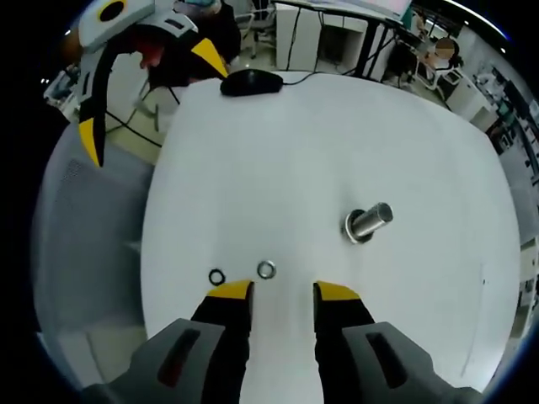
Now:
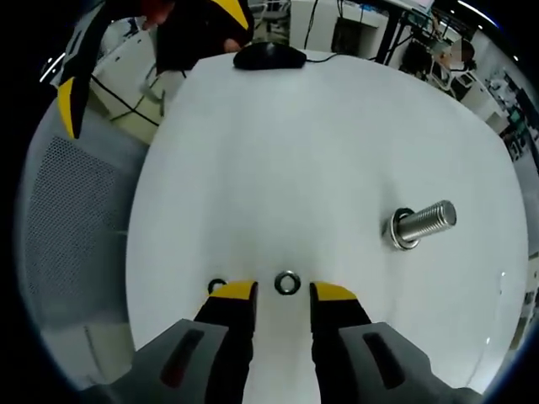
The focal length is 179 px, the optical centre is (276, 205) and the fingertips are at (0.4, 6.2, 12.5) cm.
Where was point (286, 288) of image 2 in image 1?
[264, 273]
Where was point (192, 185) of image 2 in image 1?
[193, 200]
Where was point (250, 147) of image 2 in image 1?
[236, 168]
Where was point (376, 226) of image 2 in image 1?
[336, 225]
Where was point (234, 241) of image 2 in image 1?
[227, 244]
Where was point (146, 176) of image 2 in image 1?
[154, 193]
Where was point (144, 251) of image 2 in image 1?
[156, 256]
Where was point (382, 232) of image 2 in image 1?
[341, 230]
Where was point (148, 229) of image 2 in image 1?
[159, 238]
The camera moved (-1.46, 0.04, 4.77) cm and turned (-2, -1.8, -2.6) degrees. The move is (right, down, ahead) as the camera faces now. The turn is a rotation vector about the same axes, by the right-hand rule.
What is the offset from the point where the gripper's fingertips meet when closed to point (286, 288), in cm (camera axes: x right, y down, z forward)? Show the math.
In image 1: (264, 273)
Lens distortion: small
With the camera's turn undone = (264, 273) rotated by (2, 1.8, 2.6) degrees = (267, 265)
Parallax in y = 265 - 288 = -23 px
Pixels from centre = 265 - 205 = 60 px
Depth = (focal length * move down - pixels from centre * move ahead) / parallax = (179 * 0.04 - 60 * 4.77) / (-23) = (7.16 - 286.2) / (-23) = -279.04 / (-23) = 12.1 cm
Right of the camera ~ 0.7 cm
Down from the camera ~ 6.1 cm
From the fingertips = (right, down, depth) - fingertips = (0.7, 6.1, 12.1) - (0.4, 6.2, 12.5) = (0.3, -0.1, -0.4) cm
Between the fingers? yes
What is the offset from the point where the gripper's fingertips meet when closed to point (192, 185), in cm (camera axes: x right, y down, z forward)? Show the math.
In image 1: (193, 200)
Lens distortion: small
With the camera's turn undone = (193, 200) rotated by (2, 1.8, 2.6) degrees = (200, 190)
Parallax in x = 200 - 192 = 8 px, too small to triangulate
Depth ~ 15.0 cm
Right of the camera ~ -7.6 cm
Down from the camera ~ -1.9 cm
From the fingertips = (right, down, depth) - fingertips = (-7.6, -1.9, 15.0) - (0.4, 6.2, 12.5) = (-8.0, -8.1, 2.5) cm
Between the fingers? no
